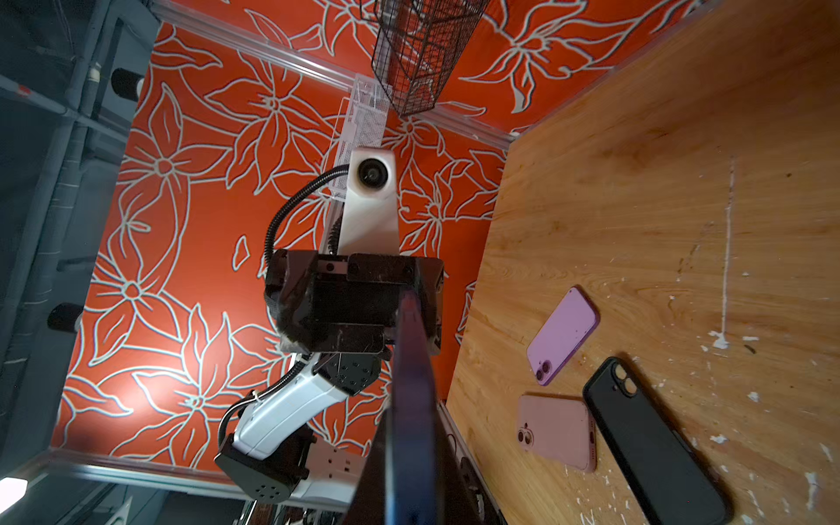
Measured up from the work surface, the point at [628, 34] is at 1.7 cm.
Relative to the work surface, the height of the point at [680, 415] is 0.0 cm.
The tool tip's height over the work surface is 30.3 cm.
